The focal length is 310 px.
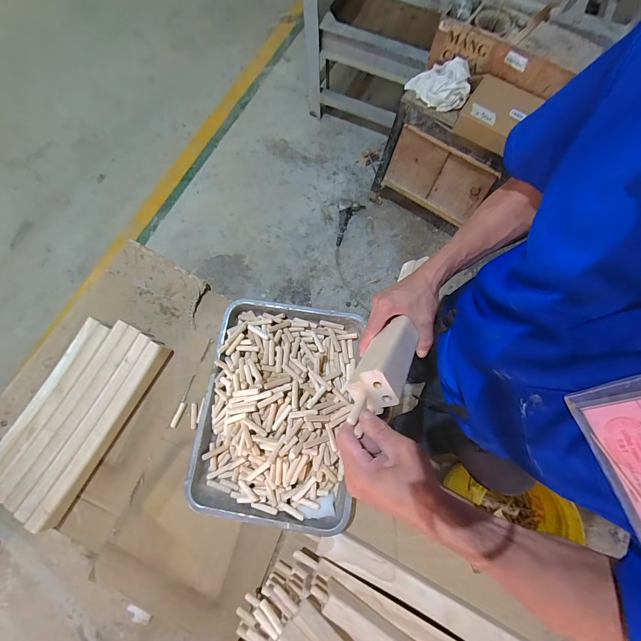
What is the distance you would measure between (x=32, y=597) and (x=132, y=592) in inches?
6.98

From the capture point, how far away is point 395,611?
1.613ft

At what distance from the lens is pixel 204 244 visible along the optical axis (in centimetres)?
153.7

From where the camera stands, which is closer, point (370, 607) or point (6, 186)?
point (370, 607)

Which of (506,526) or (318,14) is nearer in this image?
(506,526)

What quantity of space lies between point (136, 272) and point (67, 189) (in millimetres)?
1375

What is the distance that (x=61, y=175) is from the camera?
5.285 feet

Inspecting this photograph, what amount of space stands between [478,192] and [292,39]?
150.3 centimetres

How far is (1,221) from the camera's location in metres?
1.53

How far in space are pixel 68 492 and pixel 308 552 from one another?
0.44 metres

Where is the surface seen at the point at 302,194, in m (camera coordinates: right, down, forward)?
(-0.094, -0.655, 1.615)

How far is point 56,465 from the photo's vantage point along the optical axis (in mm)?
559

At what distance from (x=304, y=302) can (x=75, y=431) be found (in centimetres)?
102.8

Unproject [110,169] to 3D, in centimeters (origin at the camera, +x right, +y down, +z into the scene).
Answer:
(-108.0, -77.5, 160.0)

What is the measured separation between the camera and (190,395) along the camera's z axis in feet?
2.07

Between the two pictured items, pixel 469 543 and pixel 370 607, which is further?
pixel 370 607

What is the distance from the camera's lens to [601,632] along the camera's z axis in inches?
10.63

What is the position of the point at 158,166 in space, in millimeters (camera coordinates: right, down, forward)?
(-830, -790, 1597)

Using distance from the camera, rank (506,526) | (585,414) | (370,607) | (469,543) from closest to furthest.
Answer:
(585,414) < (469,543) < (506,526) < (370,607)

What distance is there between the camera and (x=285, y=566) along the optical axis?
53.9 centimetres

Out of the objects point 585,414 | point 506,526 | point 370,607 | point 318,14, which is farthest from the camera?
point 318,14

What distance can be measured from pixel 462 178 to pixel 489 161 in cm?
14.5

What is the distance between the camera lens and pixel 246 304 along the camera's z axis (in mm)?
628
